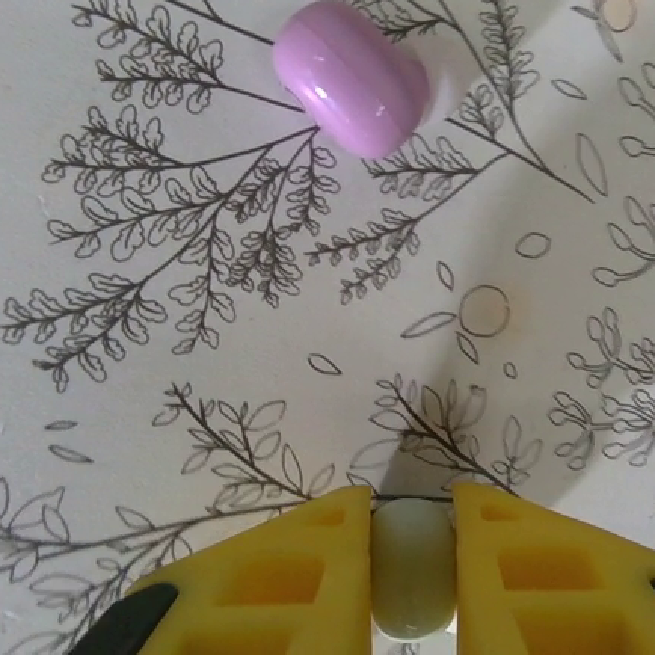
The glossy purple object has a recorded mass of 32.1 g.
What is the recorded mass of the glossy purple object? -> The recorded mass of the glossy purple object is 32.1 g.
Measure longest side of the object seen at column 352, row 77. -> close to 2.1 cm
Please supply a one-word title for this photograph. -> Grasp
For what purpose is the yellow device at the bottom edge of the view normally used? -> It is normally used to grasp and hold objects.
How wide is the object seen at column 352, row 77, for grasping purposes? -> 1.4 cm, roughly.
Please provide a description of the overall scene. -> A yellow gripper with two jaws holds a pale, rounded object above a light surface decorated with dark botanical line drawings. A glossy object with rounded ends rests elsewhere on the surface. Shadows fall across part of the leafy pattern.
